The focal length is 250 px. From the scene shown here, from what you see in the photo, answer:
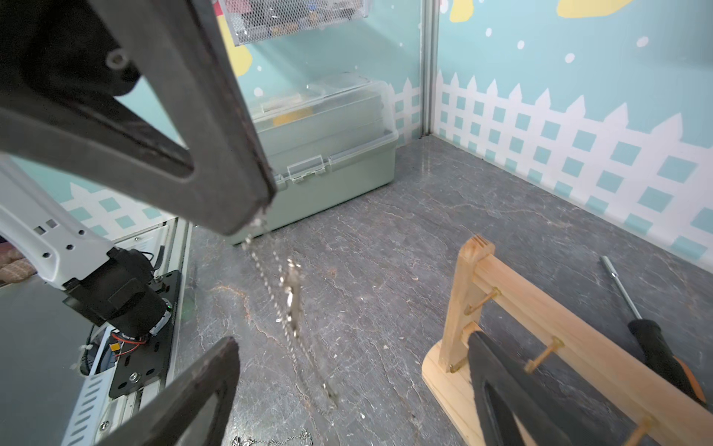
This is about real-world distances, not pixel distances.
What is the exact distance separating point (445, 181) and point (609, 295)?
328 mm

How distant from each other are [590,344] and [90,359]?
1.971 ft

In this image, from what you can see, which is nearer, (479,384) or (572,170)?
(479,384)

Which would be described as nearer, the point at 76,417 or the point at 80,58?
the point at 80,58

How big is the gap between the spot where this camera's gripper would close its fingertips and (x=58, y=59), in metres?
0.116

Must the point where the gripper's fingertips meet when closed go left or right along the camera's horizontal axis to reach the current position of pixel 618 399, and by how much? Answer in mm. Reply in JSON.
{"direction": "right", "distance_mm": 139}

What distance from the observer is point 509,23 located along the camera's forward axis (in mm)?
507

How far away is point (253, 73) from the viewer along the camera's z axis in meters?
0.571

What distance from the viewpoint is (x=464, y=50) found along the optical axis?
2.042ft

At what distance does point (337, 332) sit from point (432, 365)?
0.428 ft

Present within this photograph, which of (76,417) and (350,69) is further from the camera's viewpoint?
(350,69)

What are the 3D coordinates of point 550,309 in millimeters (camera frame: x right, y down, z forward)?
(123, 54, 153)

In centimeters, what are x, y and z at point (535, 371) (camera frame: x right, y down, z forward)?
(21.4, 16.8, 28.8)

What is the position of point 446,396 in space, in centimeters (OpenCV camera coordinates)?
(10.6, 18.5, 27.5)

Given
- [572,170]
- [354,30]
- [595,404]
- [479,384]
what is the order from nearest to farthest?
[479,384]
[595,404]
[572,170]
[354,30]

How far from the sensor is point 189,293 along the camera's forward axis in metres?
0.452

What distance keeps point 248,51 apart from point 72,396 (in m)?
0.626

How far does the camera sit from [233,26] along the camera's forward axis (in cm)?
41.5

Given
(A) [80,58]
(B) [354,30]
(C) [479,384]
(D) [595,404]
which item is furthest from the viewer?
(B) [354,30]

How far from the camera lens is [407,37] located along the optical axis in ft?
2.230

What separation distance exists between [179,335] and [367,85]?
520mm

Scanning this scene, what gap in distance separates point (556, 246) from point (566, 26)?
0.351 metres

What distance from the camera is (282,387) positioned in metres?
0.316

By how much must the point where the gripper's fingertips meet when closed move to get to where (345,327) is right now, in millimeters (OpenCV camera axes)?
(-9, 100, 266)

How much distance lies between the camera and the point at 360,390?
300 mm

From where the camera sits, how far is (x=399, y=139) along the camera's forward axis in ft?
2.750

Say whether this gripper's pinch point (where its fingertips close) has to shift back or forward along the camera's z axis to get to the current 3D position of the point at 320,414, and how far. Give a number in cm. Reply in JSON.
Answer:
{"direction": "forward", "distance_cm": 19.3}
